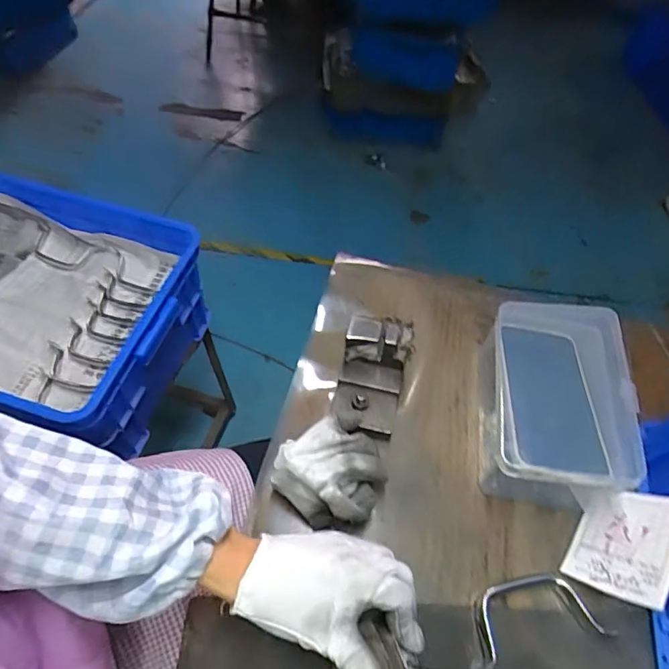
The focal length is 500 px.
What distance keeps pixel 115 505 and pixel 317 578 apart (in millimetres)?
139

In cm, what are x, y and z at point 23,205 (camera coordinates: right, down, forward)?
(-52.1, -21.6, 83.3)

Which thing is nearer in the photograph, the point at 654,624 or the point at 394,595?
the point at 394,595

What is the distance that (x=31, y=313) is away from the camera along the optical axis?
0.756 meters

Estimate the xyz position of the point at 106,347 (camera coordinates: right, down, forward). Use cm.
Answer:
(-34.2, 2.0, 74.8)

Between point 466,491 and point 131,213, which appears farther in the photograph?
point 131,213

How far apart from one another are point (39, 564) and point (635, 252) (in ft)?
7.469

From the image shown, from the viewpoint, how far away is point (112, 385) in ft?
2.076

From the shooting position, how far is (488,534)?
0.448 m

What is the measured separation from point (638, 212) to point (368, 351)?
80.80 inches

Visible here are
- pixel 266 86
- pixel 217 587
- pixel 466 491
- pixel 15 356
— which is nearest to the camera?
pixel 217 587

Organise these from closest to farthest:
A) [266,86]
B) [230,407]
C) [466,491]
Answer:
[466,491]
[230,407]
[266,86]

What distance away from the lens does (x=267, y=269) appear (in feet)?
5.617

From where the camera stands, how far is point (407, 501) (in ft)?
1.482

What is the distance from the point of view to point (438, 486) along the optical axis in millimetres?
461

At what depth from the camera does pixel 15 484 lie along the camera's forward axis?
0.292 metres

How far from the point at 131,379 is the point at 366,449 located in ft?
1.288

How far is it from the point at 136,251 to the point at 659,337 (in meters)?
0.778

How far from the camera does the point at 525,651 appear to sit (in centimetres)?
40.5

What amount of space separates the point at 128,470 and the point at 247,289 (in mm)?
1407

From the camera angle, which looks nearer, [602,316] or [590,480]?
[590,480]

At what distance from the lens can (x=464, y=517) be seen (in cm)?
45.0

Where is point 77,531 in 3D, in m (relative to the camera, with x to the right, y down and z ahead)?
(-0.155, 0.119, 0.300)
